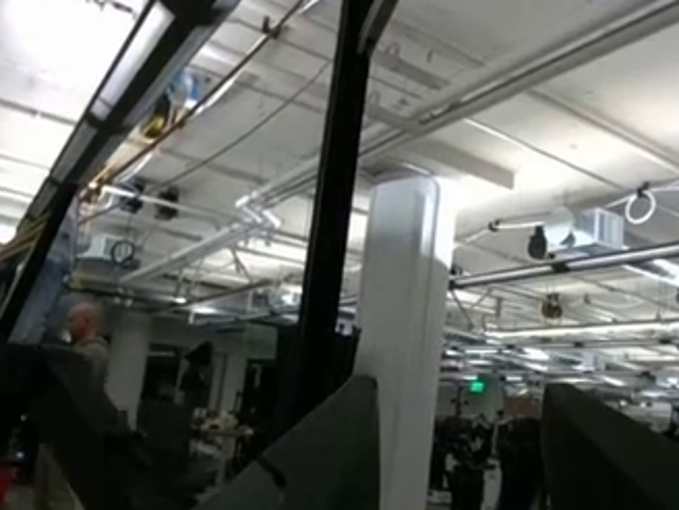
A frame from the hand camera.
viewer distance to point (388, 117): 3.5 m
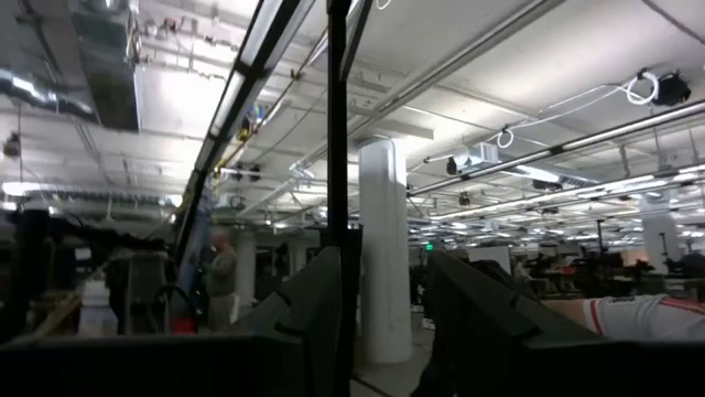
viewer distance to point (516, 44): 2.7 m
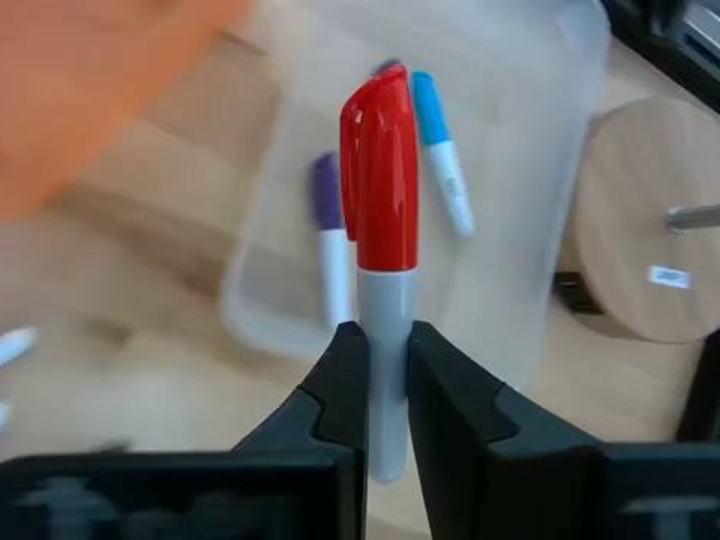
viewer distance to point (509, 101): 0.3 m
